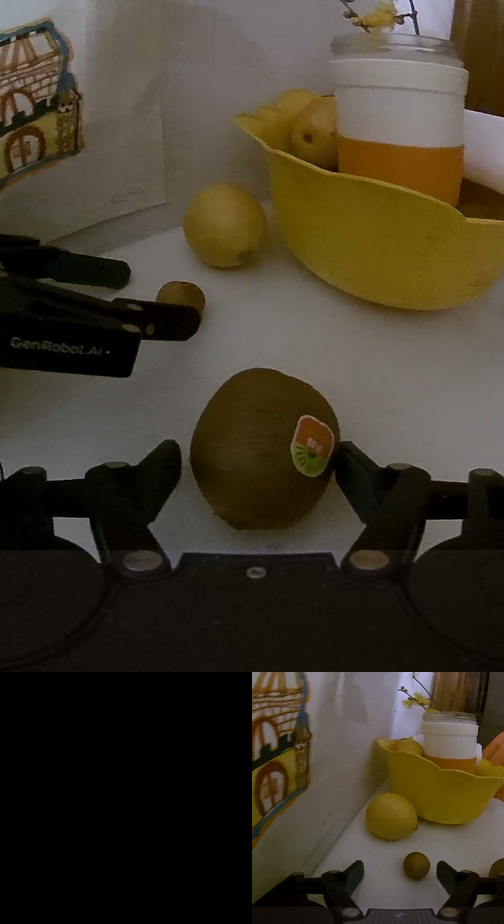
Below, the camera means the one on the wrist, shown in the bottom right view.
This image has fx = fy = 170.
How far back from the lens is the small round fruit at (417, 866) (cm)? No need to be exact. Write numbers in words.
Answer:
fifteen centimetres
teleop here, will the small round fruit at (417, 866) fit between the pads at 6.7 centimetres open?
Answer:
yes
